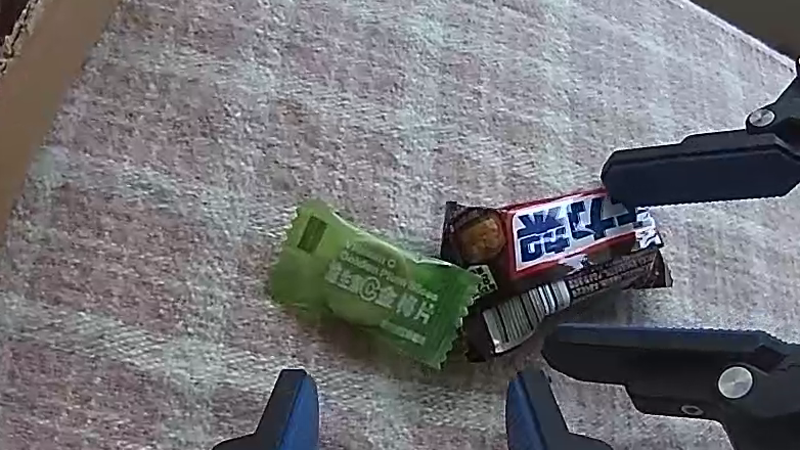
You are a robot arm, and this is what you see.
The small green snack packet at column 331, row 268 has a width of 2.1 cm.
The actual length of the small green snack packet at column 331, row 268 is close to 4.7 cm.
A string stretched from the plaid cloth at column 360, row 37 to the small green snack packet at column 331, row 268 would measure 7.6 cm.
